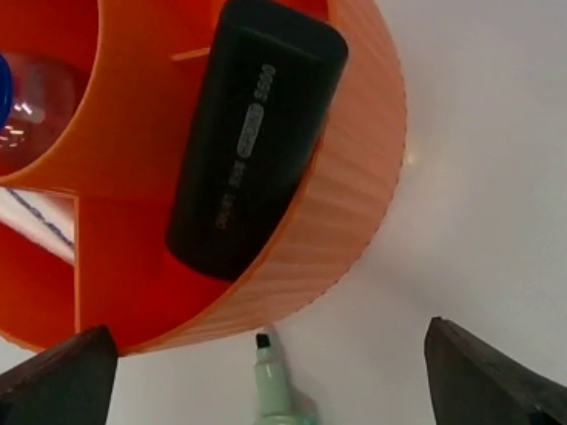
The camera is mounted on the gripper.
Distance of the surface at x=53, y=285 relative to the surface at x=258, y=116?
11.5 centimeters

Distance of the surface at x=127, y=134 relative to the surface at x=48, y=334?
7.0 centimeters

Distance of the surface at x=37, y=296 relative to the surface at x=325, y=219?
10.0 centimeters

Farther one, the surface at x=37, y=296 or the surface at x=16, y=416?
the surface at x=37, y=296

